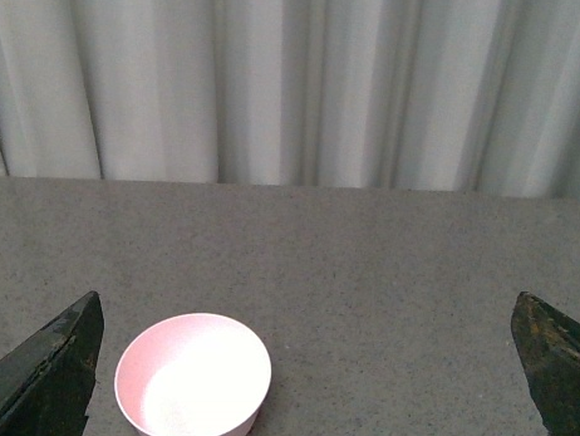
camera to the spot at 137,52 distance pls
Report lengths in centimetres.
62.6 cm

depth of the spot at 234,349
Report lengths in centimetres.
44.0 cm

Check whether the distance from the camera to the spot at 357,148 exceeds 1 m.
no

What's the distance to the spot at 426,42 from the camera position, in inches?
26.3 in

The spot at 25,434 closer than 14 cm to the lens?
yes

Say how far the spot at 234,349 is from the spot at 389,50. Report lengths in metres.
0.430 m

